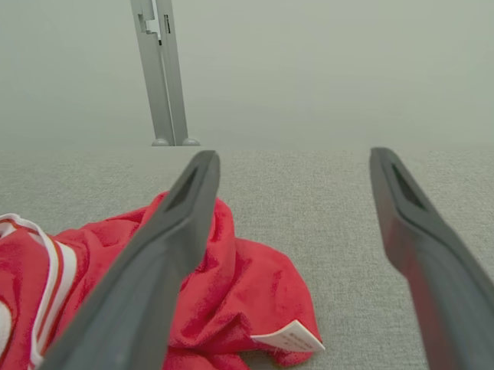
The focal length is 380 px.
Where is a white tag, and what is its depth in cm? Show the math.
Location: (292, 339)
Endpoints: (251, 335), (314, 335)
Size in the image = 314 - 251 = 63 px
Actual size ≈ 3.4 cm
Depth = focal length * actual size / size in the image = 380 * 3.4 / 63 = 20.5 cm
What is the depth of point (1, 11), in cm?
73.1
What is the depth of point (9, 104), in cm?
81.2
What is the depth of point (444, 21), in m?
0.715
